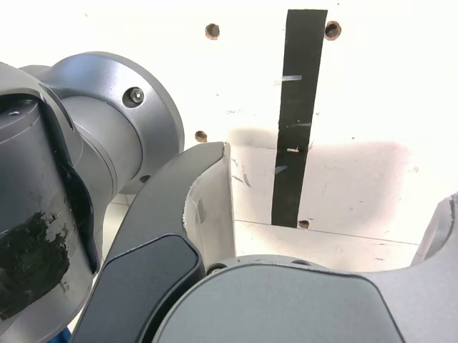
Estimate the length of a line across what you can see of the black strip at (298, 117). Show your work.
Actual span ≈ 1.9 cm
Edges: (280, 115), (311, 119)
Span in pixels = √((311 − 280)² + (119 − 115)²) = 31 px
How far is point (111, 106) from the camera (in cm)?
17.2
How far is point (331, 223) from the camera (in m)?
0.213
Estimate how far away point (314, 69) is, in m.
0.158
